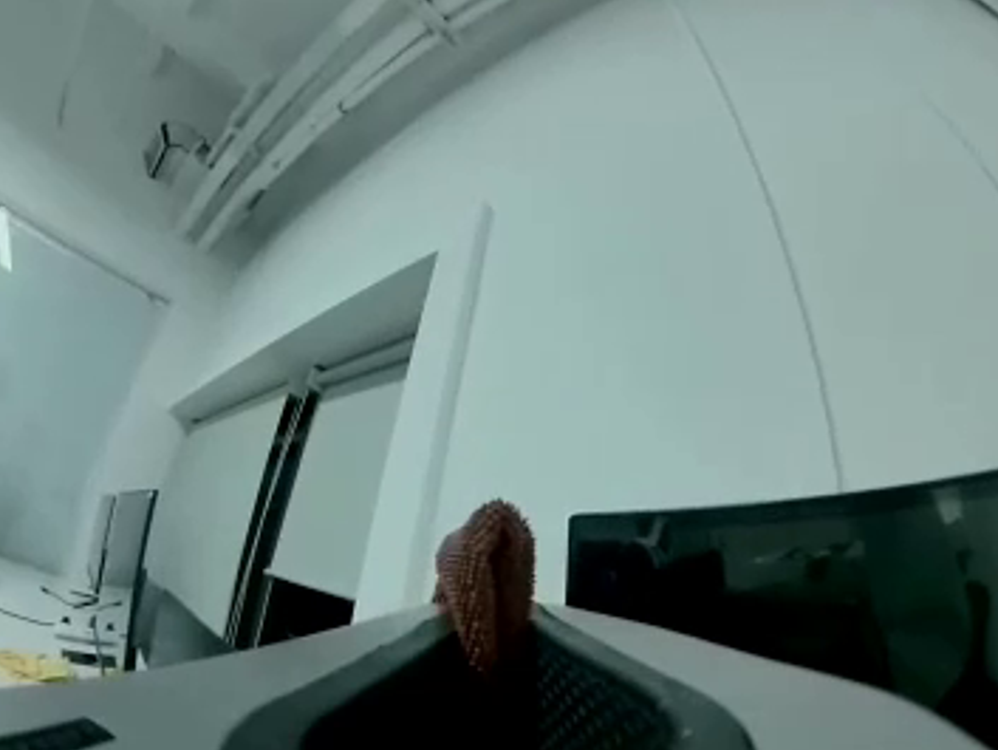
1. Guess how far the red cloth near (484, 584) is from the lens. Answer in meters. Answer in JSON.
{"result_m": 0.089}
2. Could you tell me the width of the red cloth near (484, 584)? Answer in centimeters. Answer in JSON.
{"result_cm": 2.2}
